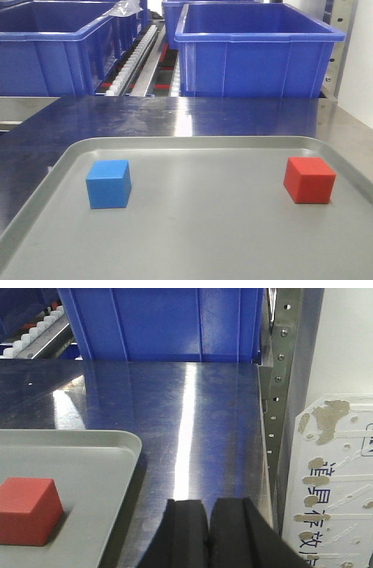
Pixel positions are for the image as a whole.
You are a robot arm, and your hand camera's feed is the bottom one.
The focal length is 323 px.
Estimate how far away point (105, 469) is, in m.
0.315
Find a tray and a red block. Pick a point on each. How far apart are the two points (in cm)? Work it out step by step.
Tray: at (78, 457), depth ≈ 33.1 cm
Red block: at (26, 510), depth ≈ 22.2 cm
Difference across the image ≈ 3.0 cm
Depth difference = 33.1 − 22.2 = 10.9 cm
Total distance = √(difference across the image² + depth difference²) = √(3.0² + 10.9²) = 11.3 cm
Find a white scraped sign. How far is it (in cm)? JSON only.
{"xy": [345, 484], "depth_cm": 92.5}
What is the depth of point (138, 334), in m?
0.564
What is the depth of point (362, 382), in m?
0.796
